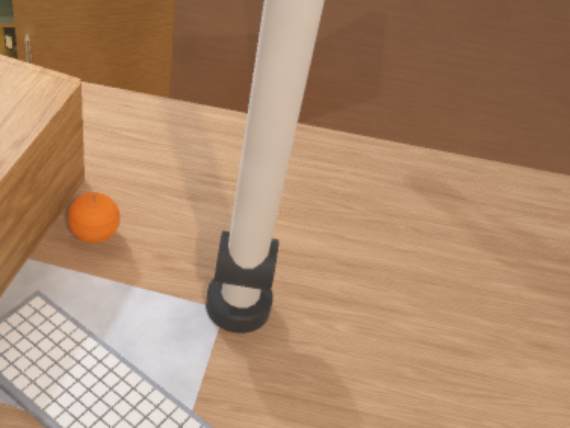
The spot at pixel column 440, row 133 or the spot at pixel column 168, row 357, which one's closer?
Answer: the spot at pixel column 168, row 357
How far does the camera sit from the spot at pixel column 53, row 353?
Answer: 101.2 cm
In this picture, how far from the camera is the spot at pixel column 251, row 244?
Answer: 98.5 cm
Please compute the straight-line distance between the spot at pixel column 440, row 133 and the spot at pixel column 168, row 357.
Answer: 194.9 cm
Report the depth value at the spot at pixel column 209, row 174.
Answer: 130.8 cm
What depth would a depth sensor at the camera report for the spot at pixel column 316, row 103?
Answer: 285.4 cm
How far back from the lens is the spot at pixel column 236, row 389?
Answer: 103.9 cm
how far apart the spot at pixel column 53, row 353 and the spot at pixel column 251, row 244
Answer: 28.4 cm
